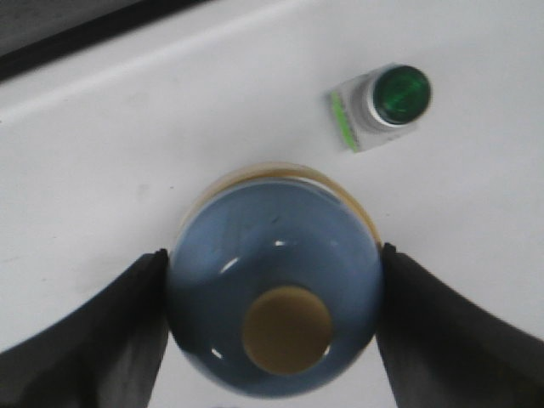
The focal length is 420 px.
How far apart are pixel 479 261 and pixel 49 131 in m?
0.265

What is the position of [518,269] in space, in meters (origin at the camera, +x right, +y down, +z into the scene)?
(0.151, 0.052, 0.258)

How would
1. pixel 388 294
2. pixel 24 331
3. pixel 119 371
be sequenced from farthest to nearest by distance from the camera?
pixel 24 331 > pixel 388 294 > pixel 119 371

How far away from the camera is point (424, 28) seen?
252 millimetres

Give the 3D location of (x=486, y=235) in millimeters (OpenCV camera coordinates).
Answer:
(131, 31, 257)

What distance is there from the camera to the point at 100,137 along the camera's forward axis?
24.1 cm

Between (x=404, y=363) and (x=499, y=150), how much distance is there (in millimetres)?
202

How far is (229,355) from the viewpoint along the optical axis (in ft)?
0.303

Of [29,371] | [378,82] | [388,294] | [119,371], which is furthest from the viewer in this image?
[378,82]

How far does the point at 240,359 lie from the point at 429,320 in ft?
0.134

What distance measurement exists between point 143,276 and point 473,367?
0.235 ft

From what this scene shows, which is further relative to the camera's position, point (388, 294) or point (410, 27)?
point (410, 27)

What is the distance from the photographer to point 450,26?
254 millimetres

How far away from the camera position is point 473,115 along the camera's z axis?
10.09 inches

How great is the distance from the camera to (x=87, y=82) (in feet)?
0.789

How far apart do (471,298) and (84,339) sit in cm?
24.4

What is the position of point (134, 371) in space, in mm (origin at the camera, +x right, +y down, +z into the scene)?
(-30, 41, 92)

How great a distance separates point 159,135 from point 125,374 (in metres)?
0.175

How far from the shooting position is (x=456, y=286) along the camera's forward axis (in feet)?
0.840

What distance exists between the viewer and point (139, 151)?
24.3cm

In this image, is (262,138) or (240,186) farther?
(262,138)

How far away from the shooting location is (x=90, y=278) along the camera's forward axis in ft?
0.789

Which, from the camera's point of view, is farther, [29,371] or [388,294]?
[388,294]
